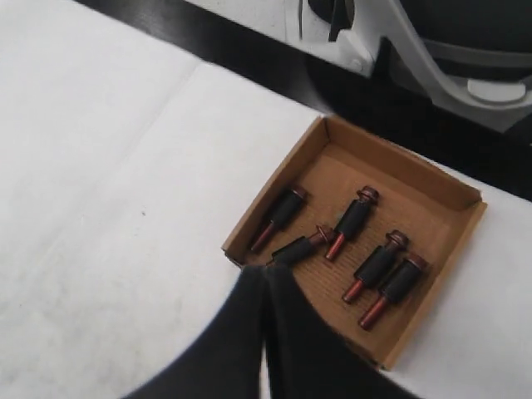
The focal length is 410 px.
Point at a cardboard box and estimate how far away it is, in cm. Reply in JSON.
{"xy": [337, 158], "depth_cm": 39.3}
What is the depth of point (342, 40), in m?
0.46
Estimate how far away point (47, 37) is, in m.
0.51
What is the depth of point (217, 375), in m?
0.07
